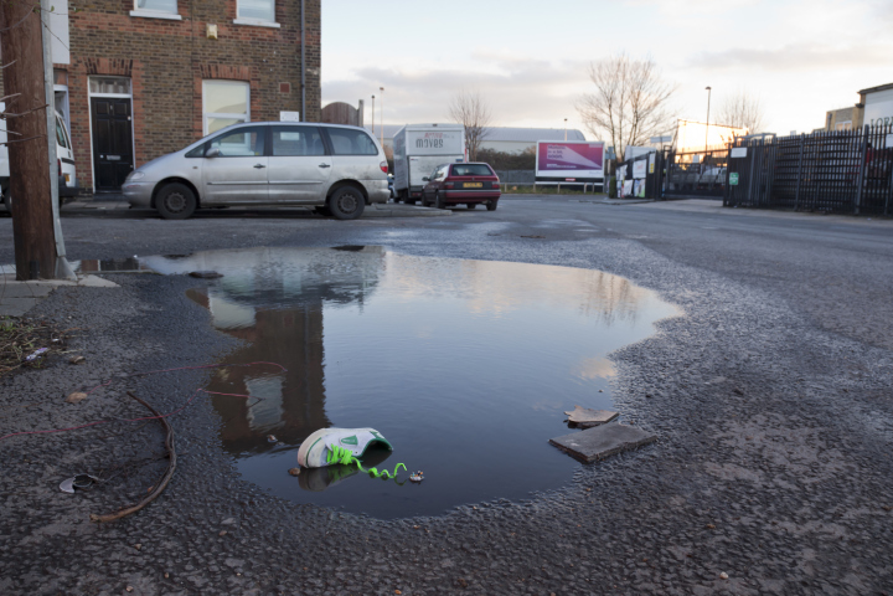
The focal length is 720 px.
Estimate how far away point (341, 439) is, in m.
2.641
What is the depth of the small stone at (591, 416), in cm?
309.6
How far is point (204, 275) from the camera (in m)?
6.883
